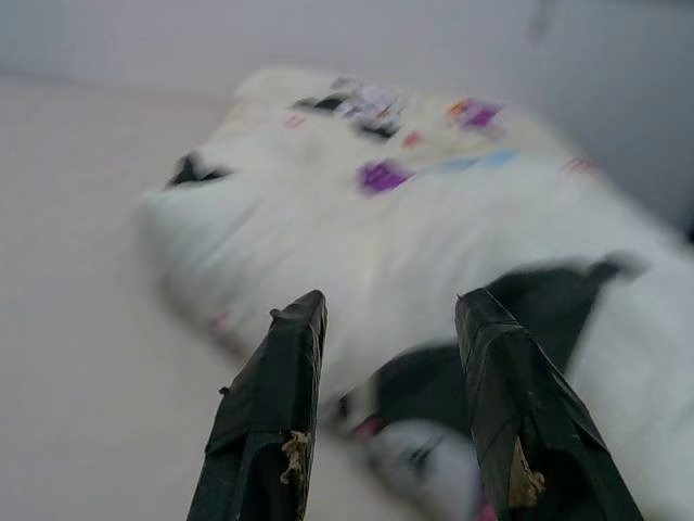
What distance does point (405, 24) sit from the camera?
2.698ft

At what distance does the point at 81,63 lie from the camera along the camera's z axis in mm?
865

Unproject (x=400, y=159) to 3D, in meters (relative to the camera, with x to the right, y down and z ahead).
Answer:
(0.071, -0.128, 0.575)

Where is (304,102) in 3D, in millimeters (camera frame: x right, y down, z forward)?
(-72, -262, 743)

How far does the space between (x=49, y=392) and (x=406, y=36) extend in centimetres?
81.3

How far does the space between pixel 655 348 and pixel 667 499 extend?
0.05 metres

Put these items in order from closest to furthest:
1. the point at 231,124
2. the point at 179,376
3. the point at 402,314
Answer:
the point at 402,314 → the point at 179,376 → the point at 231,124

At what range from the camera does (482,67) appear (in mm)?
855

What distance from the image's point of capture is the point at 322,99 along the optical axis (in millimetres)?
766

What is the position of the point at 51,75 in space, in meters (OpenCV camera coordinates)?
(-0.591, -0.365, 0.877)

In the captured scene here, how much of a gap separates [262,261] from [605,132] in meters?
0.90

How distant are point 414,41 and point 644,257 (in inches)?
30.21

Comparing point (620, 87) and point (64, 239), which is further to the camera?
point (620, 87)

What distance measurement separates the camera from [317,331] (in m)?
0.09

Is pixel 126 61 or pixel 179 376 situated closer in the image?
pixel 179 376

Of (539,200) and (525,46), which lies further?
(525,46)

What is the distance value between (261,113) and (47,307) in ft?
1.43

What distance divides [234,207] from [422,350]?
0.15 m

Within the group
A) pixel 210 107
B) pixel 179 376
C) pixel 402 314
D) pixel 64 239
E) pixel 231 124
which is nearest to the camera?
pixel 402 314

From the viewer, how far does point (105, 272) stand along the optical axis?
1.151ft

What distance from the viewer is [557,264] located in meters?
0.20

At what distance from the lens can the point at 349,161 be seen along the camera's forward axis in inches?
21.08

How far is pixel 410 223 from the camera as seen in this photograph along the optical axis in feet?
0.84
